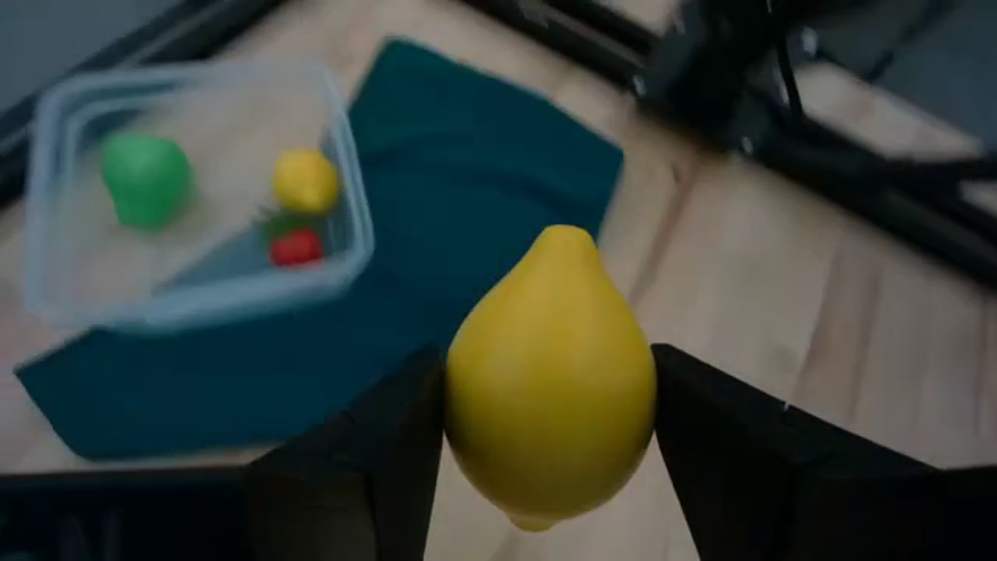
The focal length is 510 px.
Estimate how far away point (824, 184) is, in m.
0.466
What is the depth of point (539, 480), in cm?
9.0
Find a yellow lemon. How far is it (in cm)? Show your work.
Position in the image: (306, 181)
Edge pixels: (306, 150), (306, 212)
Apparent size = 212 - 150 = 62 px
Physical size: about 4.3 cm
Depth = focal length * physical size / apparent size = 510 * 4.3 / 62 = 35.4 cm
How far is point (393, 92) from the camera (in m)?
0.427
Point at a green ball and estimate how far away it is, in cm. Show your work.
Position in the image: (147, 172)
Edge pixels: (140, 228), (150, 135)
Apparent size = sqrt((150 - 140)^2 + (228 - 135)^2) = 94 px
Physical size: about 6.1 cm
Depth = focal length * physical size / apparent size = 510 * 6.1 / 94 = 33.1 cm
